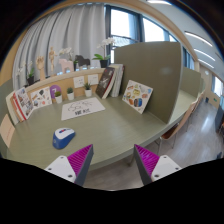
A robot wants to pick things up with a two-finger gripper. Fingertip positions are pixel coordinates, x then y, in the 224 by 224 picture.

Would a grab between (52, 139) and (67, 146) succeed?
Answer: Yes

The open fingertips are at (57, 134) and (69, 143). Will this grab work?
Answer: Yes

